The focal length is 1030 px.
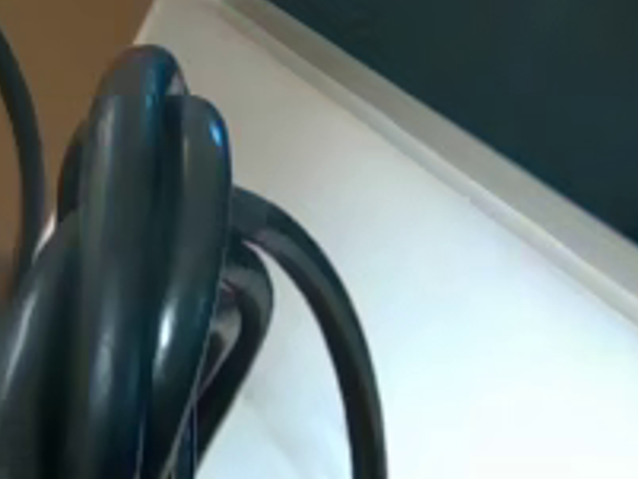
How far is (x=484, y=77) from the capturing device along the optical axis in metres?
1.310

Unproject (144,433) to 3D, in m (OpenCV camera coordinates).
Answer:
(-0.013, 0.014, 0.076)

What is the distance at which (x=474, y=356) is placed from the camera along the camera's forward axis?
2.437 ft

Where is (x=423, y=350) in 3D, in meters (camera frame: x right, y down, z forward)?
(0.069, 0.079, 0.774)

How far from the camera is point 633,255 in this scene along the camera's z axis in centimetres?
69.6

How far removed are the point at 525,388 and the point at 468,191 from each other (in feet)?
0.487

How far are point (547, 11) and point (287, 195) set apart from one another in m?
0.550

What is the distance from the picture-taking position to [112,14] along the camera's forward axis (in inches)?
42.37

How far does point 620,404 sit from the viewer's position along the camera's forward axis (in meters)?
0.666

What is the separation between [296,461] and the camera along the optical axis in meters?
0.833

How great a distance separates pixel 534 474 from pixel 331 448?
6.76 inches

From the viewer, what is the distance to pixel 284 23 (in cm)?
97.7

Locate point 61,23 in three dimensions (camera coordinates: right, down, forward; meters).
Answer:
(-0.265, -0.226, 1.047)

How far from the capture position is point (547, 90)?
1355mm

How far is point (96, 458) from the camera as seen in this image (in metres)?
0.074

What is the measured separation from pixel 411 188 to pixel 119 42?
1.434 feet
